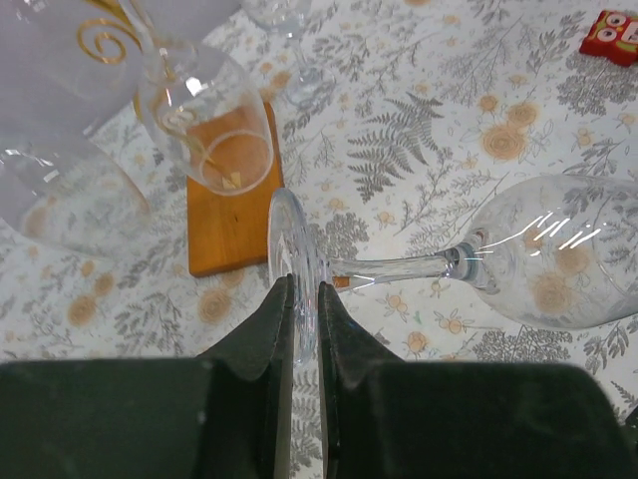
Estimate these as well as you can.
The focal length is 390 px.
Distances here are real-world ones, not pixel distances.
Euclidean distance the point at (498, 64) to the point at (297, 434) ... 47.0 centimetres
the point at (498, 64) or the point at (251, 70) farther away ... The point at (251, 70)
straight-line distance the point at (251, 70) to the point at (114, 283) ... 35.0 centimetres
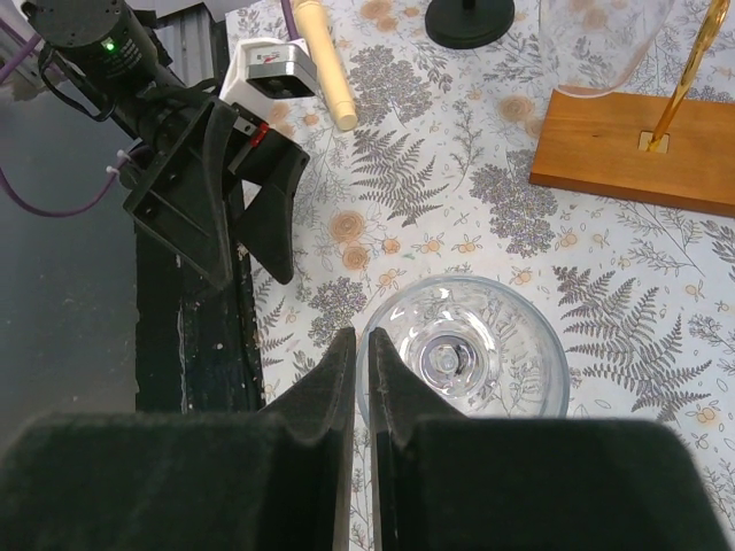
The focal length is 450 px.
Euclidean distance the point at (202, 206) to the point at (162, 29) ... 61.4 centimetres
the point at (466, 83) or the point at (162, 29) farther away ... The point at (162, 29)
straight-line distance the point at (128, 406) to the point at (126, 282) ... 14.8 centimetres
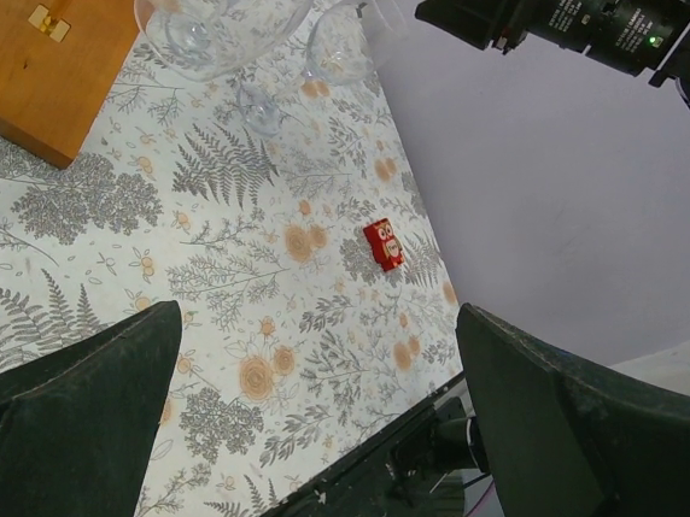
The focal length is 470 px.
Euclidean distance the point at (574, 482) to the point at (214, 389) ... 35.9 centimetres
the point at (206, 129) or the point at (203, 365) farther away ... The point at (206, 129)
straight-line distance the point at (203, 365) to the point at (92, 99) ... 23.8 centimetres
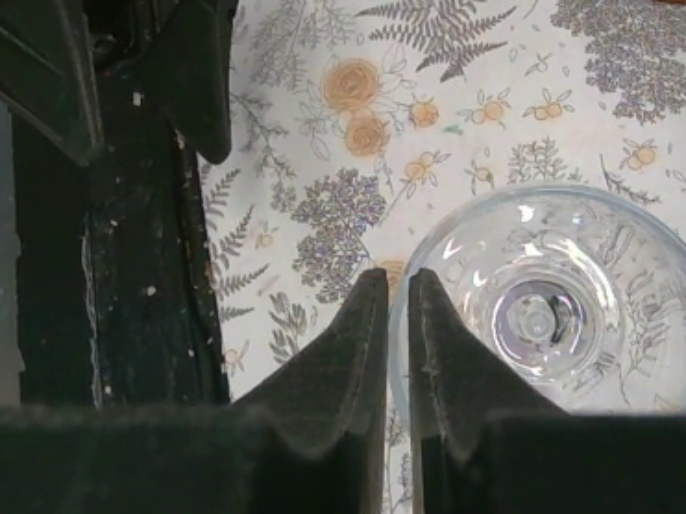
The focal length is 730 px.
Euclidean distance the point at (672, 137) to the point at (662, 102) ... 2.4 centimetres
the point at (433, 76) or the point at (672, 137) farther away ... The point at (433, 76)
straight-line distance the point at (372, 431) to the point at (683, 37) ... 41.8 centimetres
